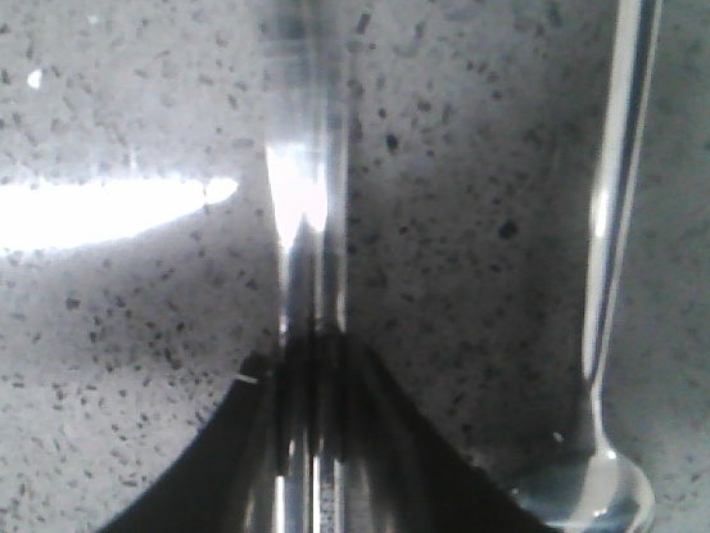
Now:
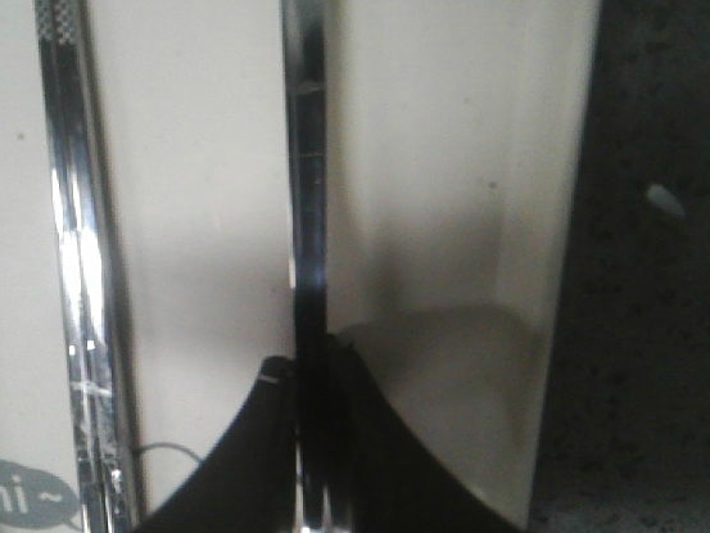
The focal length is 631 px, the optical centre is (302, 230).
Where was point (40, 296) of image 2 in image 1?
out of view
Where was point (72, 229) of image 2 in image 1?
out of view
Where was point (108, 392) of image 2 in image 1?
out of view
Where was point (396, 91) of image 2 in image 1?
out of view
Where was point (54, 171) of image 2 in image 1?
out of view
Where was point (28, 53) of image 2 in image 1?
out of view
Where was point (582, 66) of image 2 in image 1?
out of view
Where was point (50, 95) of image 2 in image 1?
out of view
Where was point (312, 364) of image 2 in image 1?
moved
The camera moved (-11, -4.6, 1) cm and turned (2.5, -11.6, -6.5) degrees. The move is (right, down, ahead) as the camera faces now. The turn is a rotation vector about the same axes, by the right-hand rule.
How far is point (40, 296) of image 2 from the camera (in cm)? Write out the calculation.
In image 1: out of view, so can't triangulate
Estimated depth ~ 13.9 cm
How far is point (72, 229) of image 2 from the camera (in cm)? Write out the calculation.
In image 1: out of view, so can't triangulate
Estimated depth ~ 13.3 cm
